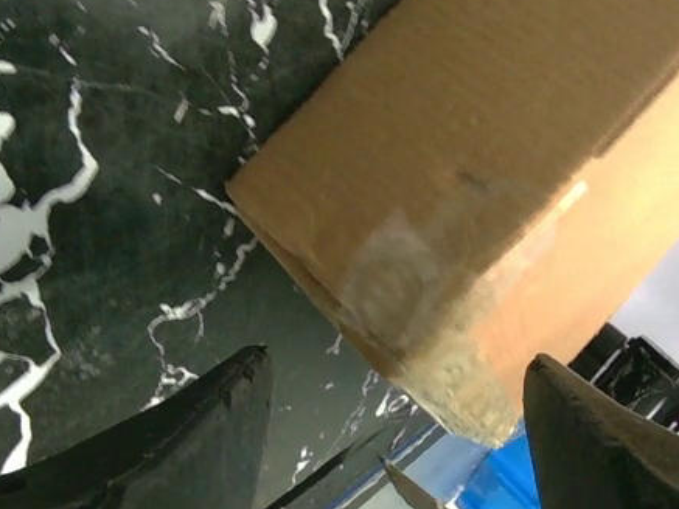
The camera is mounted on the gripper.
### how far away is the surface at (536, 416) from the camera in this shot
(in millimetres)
125 millimetres.

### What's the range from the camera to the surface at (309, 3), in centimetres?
14.6 centimetres.

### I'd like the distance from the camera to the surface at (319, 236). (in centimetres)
14.9 centimetres.

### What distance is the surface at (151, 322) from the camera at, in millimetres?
179 millimetres.

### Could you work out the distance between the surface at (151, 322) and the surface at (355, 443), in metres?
0.256 metres.

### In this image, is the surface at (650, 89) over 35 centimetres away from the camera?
No.

